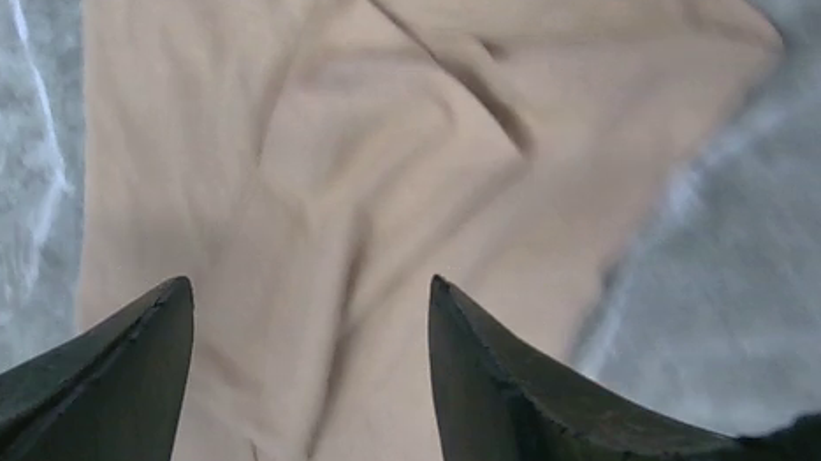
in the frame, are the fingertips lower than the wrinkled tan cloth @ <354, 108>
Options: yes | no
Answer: yes
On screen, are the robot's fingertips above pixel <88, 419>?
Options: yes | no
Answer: yes
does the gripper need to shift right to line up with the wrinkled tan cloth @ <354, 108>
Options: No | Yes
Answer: Yes
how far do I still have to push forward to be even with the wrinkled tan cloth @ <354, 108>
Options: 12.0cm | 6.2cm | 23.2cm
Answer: 12.0cm
